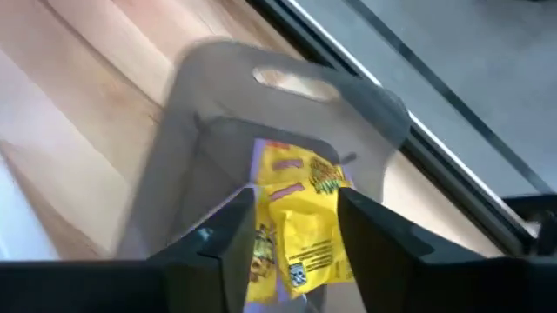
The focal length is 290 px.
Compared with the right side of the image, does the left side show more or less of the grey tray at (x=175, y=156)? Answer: More.
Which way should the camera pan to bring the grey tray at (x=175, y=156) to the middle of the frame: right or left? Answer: Left.
